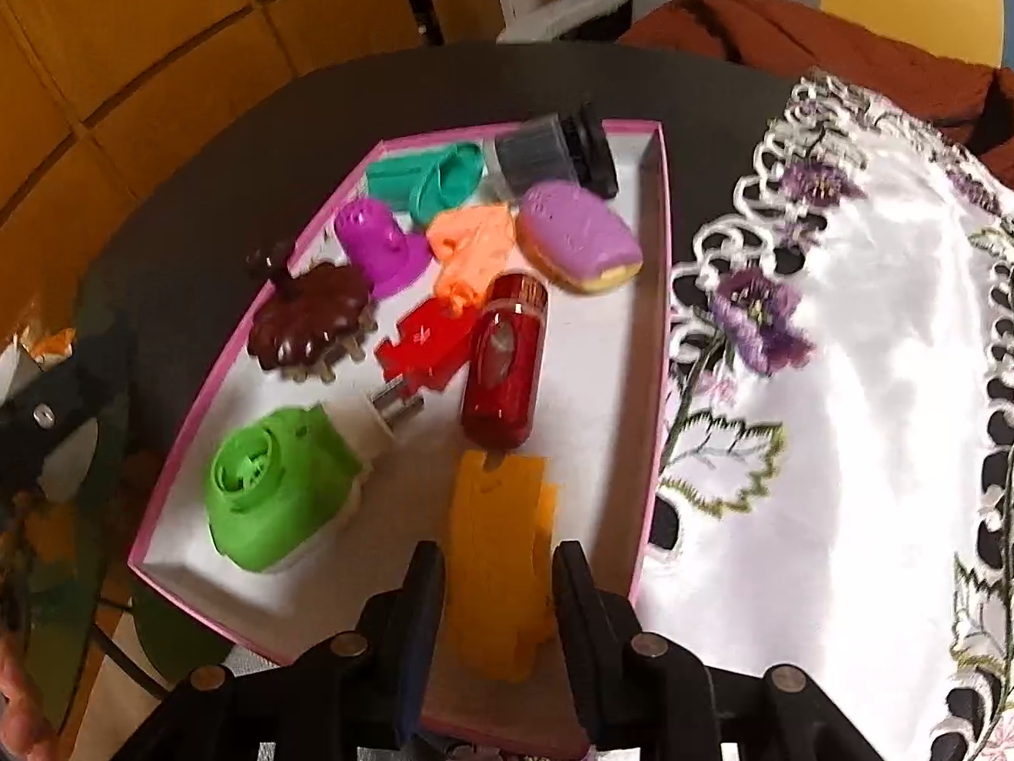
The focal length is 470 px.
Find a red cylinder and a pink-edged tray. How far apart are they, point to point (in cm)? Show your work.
Red cylinder: at (509, 334), depth ≈ 16.7 cm
Pink-edged tray: at (603, 362), depth ≈ 18.1 cm
Gap in the image plane ≈ 3.8 cm
Depth gap = 18.1 − 16.7 = 1.4 cm
Distance = √(gap in the image plane² + depth gap²) = √(3.8² + 1.4²) = 4.0 cm
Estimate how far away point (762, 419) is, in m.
0.15
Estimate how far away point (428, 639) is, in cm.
8.9
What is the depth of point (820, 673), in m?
0.11
